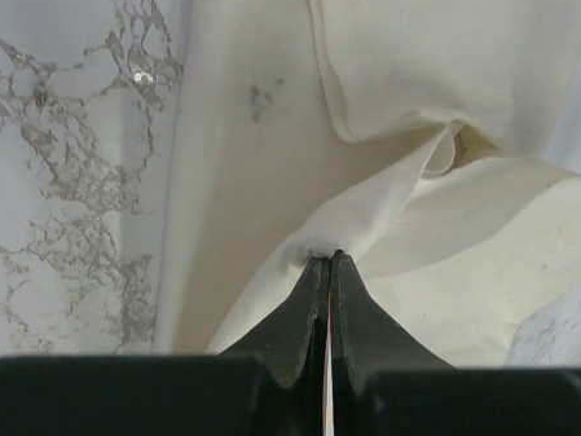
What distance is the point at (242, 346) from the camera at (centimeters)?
8.3 centimeters
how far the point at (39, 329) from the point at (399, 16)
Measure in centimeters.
20.8 centimeters
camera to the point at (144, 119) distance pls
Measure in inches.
7.7 inches
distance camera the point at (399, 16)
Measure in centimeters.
23.3 centimeters
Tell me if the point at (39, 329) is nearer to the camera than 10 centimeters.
no
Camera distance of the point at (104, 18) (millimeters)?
174 millimeters
